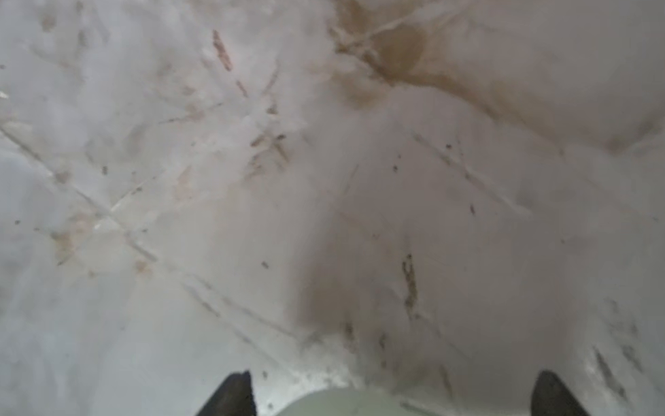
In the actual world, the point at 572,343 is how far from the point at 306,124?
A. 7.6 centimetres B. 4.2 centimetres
A
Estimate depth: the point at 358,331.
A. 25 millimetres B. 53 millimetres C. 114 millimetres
C
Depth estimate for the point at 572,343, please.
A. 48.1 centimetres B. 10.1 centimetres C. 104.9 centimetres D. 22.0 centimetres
B
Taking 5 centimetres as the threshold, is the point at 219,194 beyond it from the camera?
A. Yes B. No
A
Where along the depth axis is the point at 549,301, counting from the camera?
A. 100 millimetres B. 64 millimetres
A
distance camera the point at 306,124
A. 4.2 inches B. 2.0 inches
A
